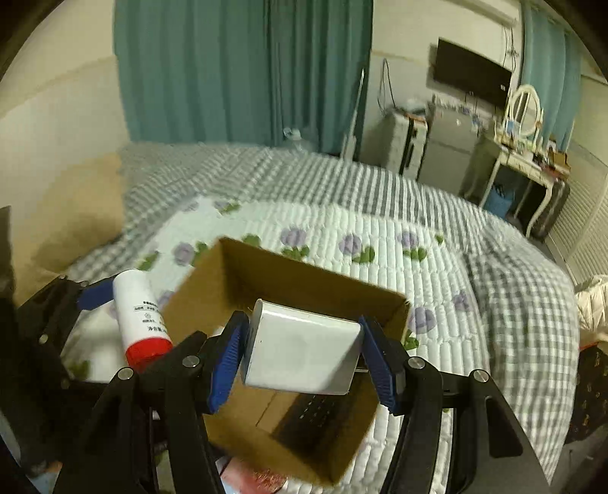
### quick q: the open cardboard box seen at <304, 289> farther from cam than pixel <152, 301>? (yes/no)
Yes.

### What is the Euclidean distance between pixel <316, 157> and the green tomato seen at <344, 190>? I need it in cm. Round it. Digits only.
Not in the image.

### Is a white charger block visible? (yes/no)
Yes.

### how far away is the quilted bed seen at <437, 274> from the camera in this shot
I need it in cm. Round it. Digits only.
33

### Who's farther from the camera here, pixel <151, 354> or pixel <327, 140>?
pixel <327, 140>

